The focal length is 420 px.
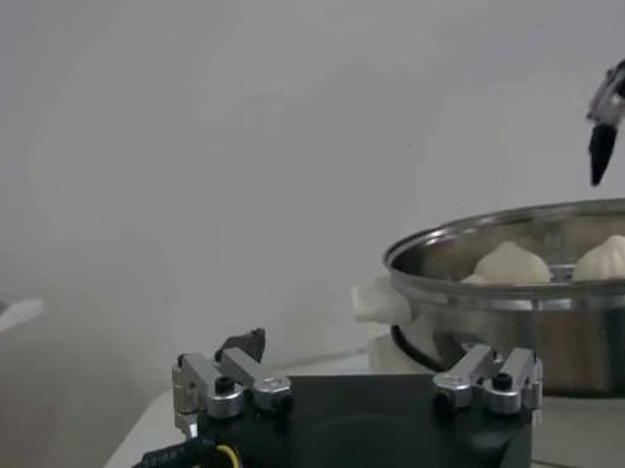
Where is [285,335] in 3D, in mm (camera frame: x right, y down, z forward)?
(-45, 173, 715)

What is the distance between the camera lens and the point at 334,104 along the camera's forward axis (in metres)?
0.646

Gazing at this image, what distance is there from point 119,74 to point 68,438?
641 millimetres

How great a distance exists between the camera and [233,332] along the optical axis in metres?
0.717

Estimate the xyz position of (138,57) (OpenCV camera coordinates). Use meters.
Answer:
(-0.264, -0.267, 0.643)

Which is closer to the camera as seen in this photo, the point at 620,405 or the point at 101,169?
the point at 620,405

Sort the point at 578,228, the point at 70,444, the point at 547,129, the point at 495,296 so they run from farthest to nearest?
the point at 70,444 > the point at 547,129 > the point at 578,228 > the point at 495,296

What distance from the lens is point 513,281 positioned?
0.409 meters

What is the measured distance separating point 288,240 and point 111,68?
1.240ft

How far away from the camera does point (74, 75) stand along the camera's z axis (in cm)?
65.1

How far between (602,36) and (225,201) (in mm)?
636

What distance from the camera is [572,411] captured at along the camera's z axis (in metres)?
0.258

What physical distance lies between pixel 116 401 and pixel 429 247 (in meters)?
0.625

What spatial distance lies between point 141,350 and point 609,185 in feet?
2.715

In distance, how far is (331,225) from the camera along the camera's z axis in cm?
67.8

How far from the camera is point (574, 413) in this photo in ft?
0.846

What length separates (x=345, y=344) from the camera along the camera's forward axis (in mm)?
716

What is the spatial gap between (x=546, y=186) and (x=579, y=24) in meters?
0.246

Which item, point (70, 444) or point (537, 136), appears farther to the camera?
point (70, 444)

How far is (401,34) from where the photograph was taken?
62.6 cm

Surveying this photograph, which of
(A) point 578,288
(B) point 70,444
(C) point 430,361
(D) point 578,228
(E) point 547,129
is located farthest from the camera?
(B) point 70,444

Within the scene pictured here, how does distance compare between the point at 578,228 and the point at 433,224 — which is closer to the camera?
the point at 578,228

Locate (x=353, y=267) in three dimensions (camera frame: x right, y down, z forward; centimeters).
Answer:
(6.8, 5.6, 69.0)
